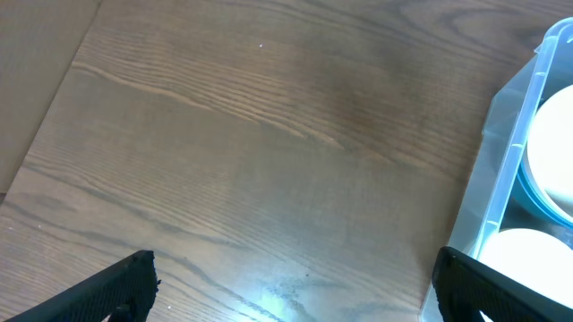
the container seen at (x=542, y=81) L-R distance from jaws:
Right: 10 in
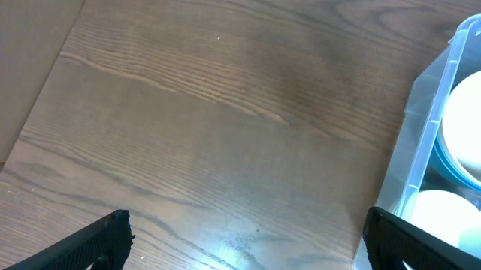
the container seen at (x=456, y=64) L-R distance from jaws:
Right: 10 in
